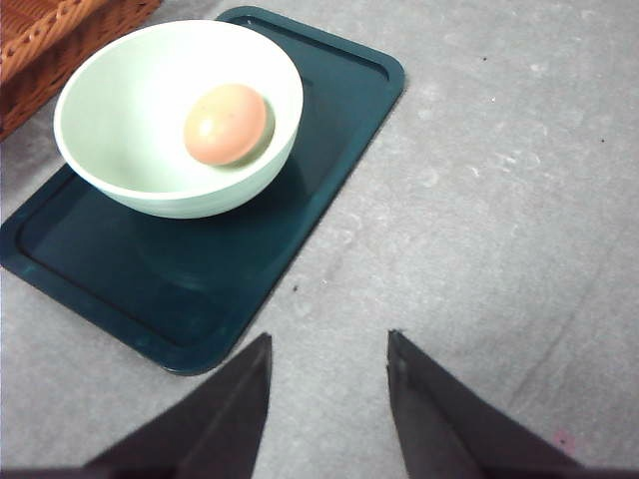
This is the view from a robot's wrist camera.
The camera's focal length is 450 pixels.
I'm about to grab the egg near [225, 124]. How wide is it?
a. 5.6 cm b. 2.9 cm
a.
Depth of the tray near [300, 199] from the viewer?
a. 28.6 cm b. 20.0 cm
a.
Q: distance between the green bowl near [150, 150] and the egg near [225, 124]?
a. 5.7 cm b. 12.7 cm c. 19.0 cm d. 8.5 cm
a.
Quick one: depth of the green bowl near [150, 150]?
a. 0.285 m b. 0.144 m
a.
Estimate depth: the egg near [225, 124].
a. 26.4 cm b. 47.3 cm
a.
